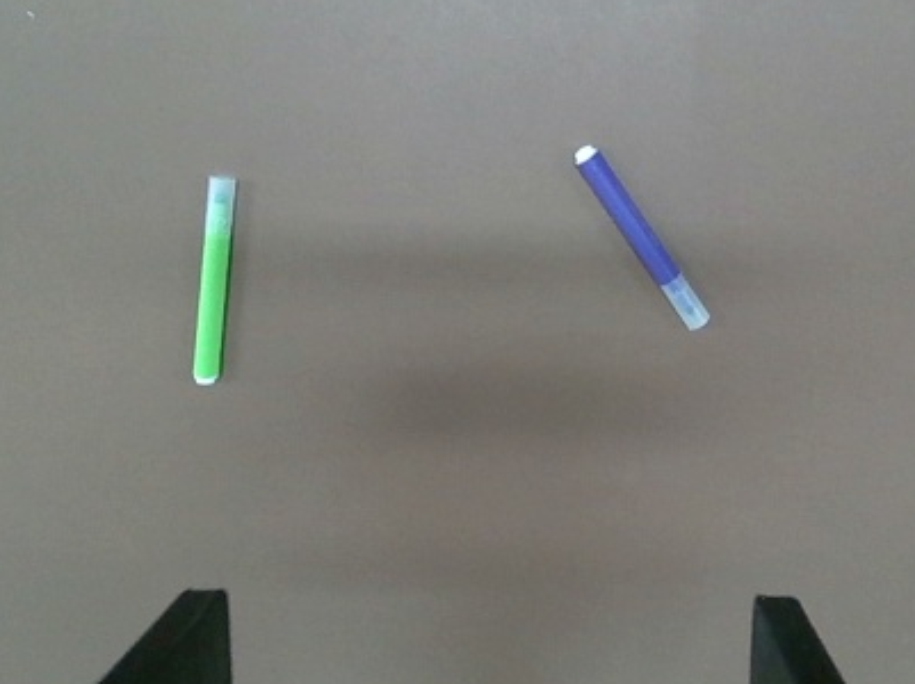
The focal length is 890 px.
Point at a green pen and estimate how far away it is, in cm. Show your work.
Pixel: (215, 279)
Opposite edges: (205, 384), (223, 175)
Span in the image = √((223 - 205)² + (384 - 175)²) = 210 px
True span ≈ 13.4 cm
Distance = focal length · true span / span in the image = 890 · 13.4 / 210 = 56.8 cm
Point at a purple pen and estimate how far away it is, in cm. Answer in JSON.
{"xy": [640, 235], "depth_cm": 53.6}
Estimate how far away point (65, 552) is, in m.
0.601
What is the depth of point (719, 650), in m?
0.618
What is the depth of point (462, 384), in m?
0.570
